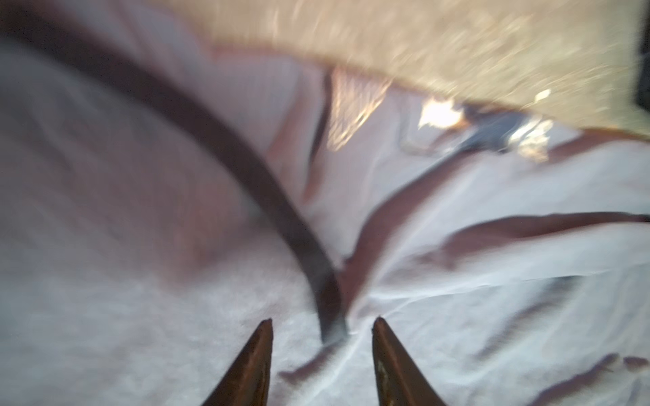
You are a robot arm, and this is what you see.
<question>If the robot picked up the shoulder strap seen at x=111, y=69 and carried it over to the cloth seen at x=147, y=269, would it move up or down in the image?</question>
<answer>Down</answer>
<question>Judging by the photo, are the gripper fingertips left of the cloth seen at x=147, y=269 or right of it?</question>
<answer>Right</answer>
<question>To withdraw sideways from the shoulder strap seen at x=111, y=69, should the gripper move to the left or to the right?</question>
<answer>Right</answer>
